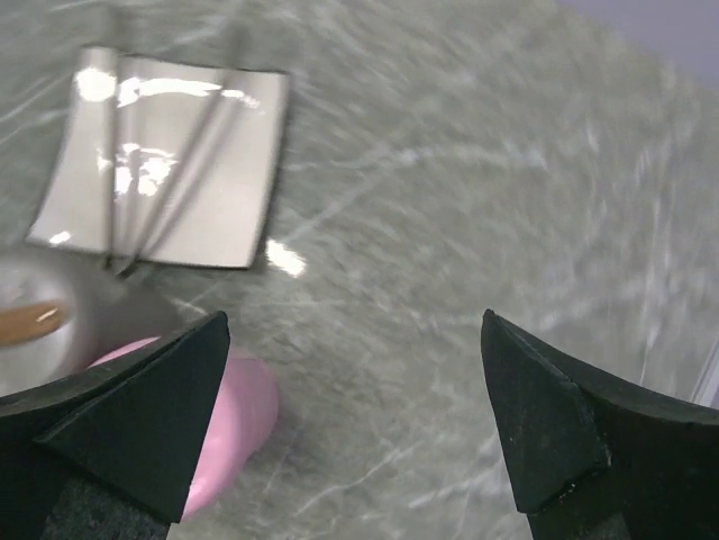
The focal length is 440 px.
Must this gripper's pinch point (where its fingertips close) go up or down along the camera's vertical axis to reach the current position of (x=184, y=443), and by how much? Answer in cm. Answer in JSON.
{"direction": "down", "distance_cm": 2.8}

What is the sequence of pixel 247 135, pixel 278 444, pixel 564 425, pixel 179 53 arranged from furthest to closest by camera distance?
pixel 179 53 > pixel 247 135 > pixel 278 444 > pixel 564 425

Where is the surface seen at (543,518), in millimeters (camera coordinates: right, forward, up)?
(39, 97, -55)

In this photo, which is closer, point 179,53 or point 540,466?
point 540,466

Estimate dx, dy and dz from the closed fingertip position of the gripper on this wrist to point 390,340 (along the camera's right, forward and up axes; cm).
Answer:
(2.7, 28.2, -5.2)

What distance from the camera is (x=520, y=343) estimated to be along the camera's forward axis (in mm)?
112

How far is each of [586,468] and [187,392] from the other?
3.77 inches

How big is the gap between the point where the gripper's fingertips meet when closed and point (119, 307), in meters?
0.228

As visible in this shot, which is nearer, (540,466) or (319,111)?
(540,466)

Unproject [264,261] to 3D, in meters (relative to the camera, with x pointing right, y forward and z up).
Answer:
(-0.103, 0.440, 0.006)

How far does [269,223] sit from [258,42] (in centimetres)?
21.2

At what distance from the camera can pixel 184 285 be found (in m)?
0.432

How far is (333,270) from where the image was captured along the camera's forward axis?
442 millimetres

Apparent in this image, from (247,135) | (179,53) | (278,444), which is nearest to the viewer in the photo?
(278,444)

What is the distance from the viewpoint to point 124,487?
88 mm

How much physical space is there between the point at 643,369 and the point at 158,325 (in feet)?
1.509

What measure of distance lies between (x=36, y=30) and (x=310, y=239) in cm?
38.4

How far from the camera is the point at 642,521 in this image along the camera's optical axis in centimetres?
6.5

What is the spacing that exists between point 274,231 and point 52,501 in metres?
0.387

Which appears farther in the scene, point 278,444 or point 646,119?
point 646,119

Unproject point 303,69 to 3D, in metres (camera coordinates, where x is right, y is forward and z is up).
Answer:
(-0.071, 0.486, 0.219)

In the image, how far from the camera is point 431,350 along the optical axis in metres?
0.431

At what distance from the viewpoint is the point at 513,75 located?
1.632 ft

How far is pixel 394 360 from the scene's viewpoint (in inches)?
16.82

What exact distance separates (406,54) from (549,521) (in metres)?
0.499

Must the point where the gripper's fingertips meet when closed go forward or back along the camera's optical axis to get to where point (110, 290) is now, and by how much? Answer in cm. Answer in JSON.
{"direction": "forward", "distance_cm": 15.6}

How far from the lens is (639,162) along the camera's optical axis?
19.04 inches
